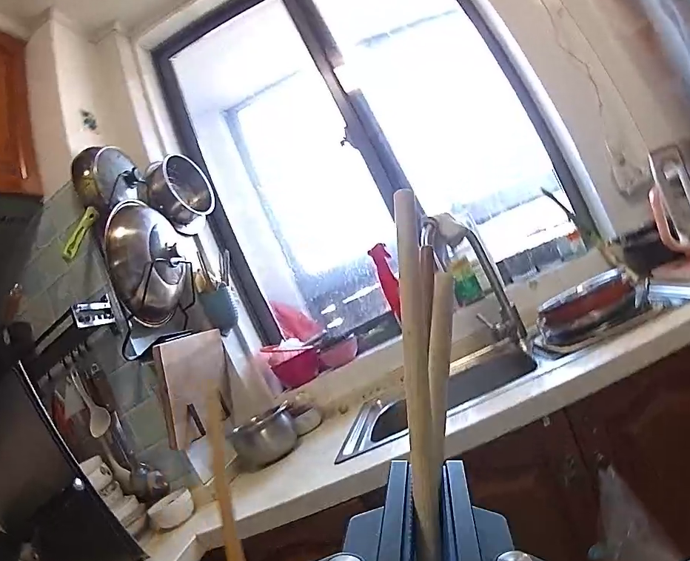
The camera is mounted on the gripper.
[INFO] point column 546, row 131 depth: 5.4 feet
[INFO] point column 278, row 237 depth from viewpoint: 6.6 feet
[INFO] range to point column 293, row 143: 6.6 feet
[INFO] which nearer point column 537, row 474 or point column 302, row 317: Point column 537, row 474
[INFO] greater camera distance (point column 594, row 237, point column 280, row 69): Point column 280, row 69
